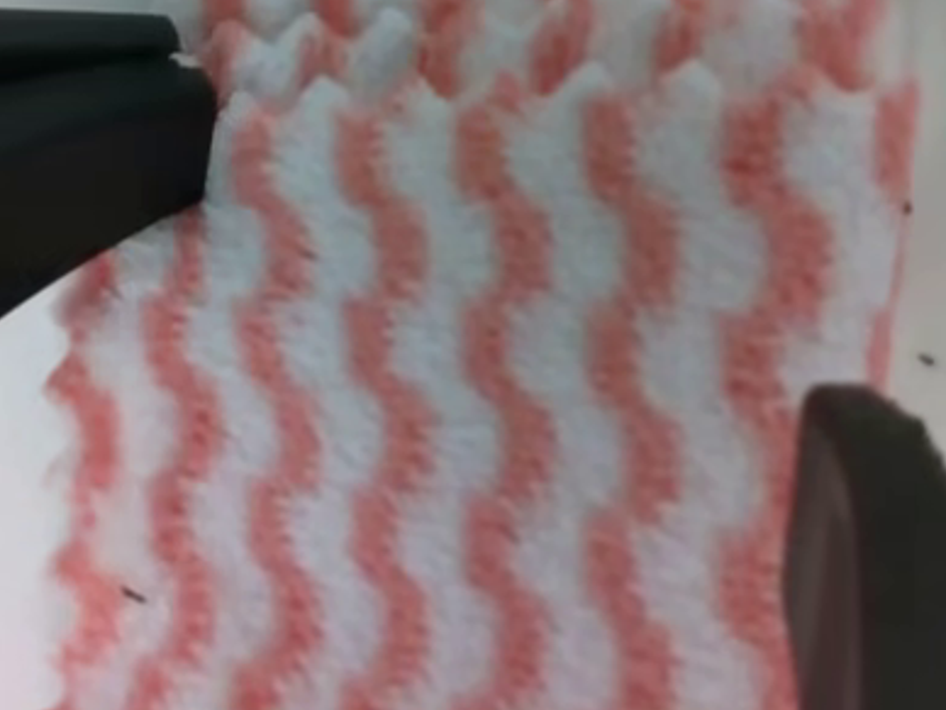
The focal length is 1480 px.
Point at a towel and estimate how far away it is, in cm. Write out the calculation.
Position in the image: (530, 254)
Endpoints: (67, 326), (888, 326)
Apparent size = 888 - 67 = 821 px
True size ≈ 8.9 cm
Depth = focal length * true size / apparent size = 1480 * 8.9 / 821 = 16.0 cm
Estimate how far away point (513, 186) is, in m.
0.147
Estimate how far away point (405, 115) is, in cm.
15.2
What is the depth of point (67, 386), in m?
0.173
